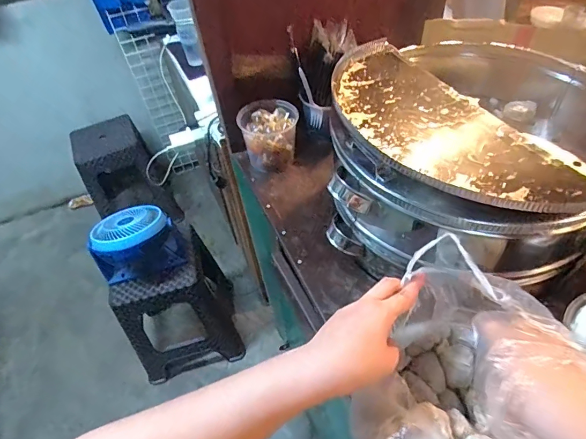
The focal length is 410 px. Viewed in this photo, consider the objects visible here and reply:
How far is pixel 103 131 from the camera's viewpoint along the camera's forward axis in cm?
177.4

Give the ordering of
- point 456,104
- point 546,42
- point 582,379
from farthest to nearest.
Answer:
point 546,42, point 456,104, point 582,379

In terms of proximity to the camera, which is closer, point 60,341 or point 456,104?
point 456,104

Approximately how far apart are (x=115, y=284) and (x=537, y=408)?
1.191m

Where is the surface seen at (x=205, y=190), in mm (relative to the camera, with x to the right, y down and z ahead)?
(-478, -159, 2224)

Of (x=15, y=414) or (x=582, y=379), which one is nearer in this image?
(x=582, y=379)

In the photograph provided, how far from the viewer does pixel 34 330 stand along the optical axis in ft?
5.361

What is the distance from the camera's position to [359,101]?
0.552 metres

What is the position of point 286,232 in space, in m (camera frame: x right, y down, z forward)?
(-0.011, 0.022, 0.714)

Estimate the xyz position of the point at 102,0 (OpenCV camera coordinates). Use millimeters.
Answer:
(-771, -886, 1655)

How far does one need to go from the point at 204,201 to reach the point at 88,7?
101.9 cm

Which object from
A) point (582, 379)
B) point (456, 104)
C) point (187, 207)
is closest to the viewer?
point (582, 379)

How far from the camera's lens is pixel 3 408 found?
1.576m

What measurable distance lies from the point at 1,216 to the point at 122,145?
45.34 inches

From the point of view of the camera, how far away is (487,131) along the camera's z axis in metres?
0.521

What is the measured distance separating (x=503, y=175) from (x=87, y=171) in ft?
5.890

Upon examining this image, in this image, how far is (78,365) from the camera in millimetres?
1621

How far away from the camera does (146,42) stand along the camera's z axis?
179.6cm

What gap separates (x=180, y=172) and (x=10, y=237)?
99.2cm

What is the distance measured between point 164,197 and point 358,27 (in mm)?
1680

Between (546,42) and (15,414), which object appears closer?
(546,42)

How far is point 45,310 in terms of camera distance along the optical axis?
64.54 inches

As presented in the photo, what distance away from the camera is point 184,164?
2.315 meters
